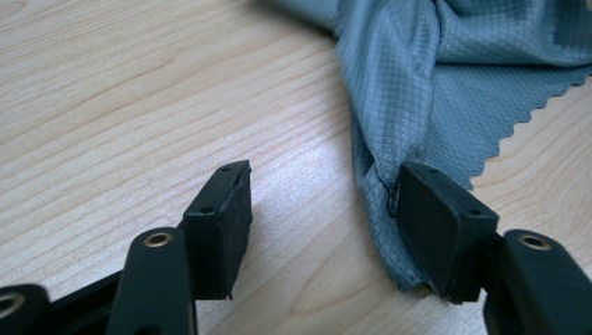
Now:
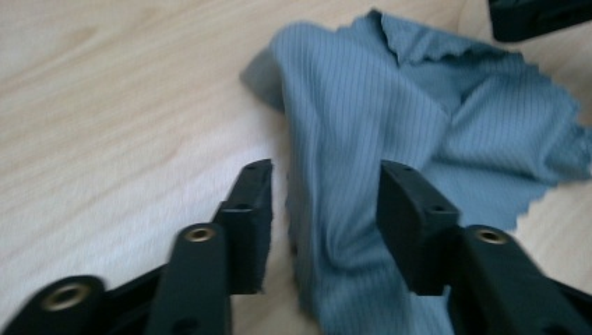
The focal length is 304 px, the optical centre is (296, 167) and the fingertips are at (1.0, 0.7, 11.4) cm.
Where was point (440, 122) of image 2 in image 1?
[436, 14]
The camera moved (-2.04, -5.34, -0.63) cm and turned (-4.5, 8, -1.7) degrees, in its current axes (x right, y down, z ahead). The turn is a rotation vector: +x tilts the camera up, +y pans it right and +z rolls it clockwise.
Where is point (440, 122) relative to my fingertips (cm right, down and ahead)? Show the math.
In image 1: (436, 14)
Lens distortion: small
With the camera's turn undone = (436, 14) rotated by (4.5, -8, 1.7) degrees = (397, -4)
Disparity in y = -4 − 122 = -126 px
Pixels from centre = -4 − 167 = -171 px
Depth = (focal length × move down − pixels from centre × move ahead) / disparity = (304 × (-5.34) − (-171) × (-0.63)) / (-126) = (-1623.36 − 107.73) / (-126) = -1731.09 / (-126) = 13.7 cm
Right of the camera = (x − centre x) × depth / focal length = (440 − 296) × 13.7 / 304 = 6.5 cm
Down from the camera = (y − centre y) × depth / focal length = (122 − 167) × 13.7 / 304 = -2.0 cm
Offset = (right, down, depth) − fingertips = (6.5, -2.0, 13.7) − (1.0, 0.7, 11.4) = (5.5, -2.7, 2.3) cm
Between the fingers? no
